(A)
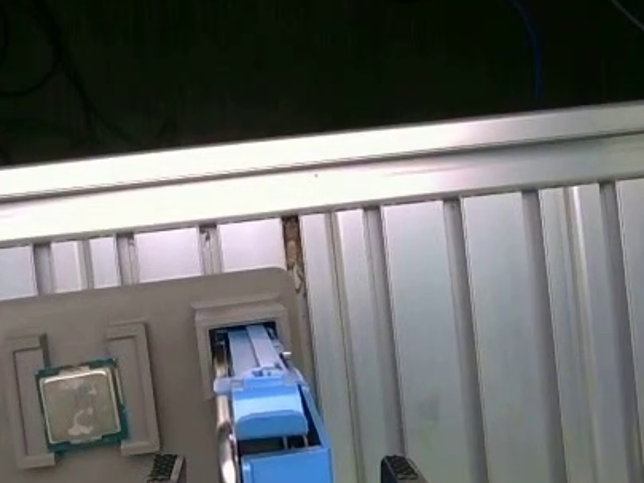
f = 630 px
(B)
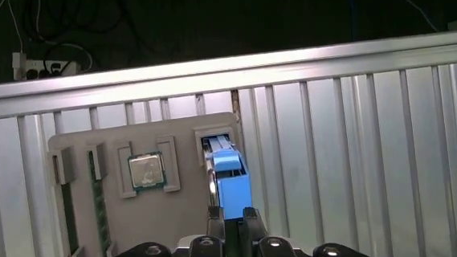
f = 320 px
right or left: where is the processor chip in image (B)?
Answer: left
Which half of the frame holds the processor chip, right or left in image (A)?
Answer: left
